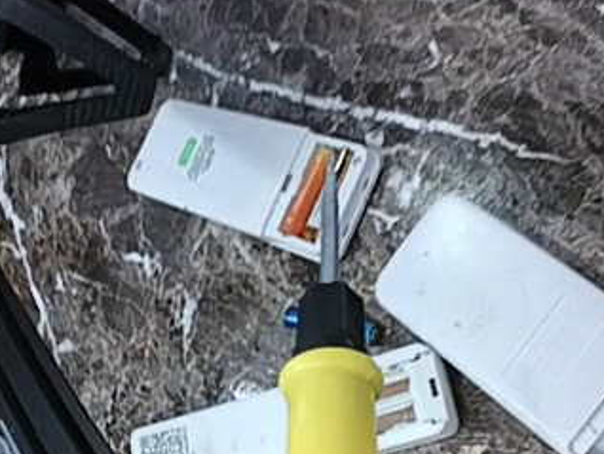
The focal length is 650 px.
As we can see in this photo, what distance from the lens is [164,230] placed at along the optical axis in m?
0.344

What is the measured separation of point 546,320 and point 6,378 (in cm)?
32.3

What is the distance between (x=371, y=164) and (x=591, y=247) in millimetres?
100

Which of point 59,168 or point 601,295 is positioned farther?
point 59,168

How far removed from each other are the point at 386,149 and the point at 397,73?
0.040 m

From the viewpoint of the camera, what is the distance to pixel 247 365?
0.291 meters

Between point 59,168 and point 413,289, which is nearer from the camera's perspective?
point 413,289

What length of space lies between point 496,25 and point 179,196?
0.174 m

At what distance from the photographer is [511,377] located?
21.3cm

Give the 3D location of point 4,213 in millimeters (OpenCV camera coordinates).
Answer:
(-212, -12, 434)

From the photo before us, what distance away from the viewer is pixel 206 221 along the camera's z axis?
331 millimetres

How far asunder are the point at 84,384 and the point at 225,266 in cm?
10.9

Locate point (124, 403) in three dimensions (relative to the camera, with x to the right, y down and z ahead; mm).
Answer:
(-93, 90, 320)

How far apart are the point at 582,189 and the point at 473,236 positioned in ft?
0.162

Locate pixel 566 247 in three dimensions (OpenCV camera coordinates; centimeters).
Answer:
(10.2, 0.7, 23.6)

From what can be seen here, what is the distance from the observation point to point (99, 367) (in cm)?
33.7

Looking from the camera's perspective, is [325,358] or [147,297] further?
[147,297]

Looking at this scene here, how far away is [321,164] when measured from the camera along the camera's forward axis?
28.8 cm

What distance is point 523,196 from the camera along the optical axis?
0.252 metres

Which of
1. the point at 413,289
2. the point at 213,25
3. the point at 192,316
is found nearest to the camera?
the point at 413,289

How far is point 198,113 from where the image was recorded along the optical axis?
0.336 meters

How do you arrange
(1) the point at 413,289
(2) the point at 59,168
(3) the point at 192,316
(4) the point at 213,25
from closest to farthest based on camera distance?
(1) the point at 413,289 < (3) the point at 192,316 < (4) the point at 213,25 < (2) the point at 59,168

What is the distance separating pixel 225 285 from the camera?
0.312 m
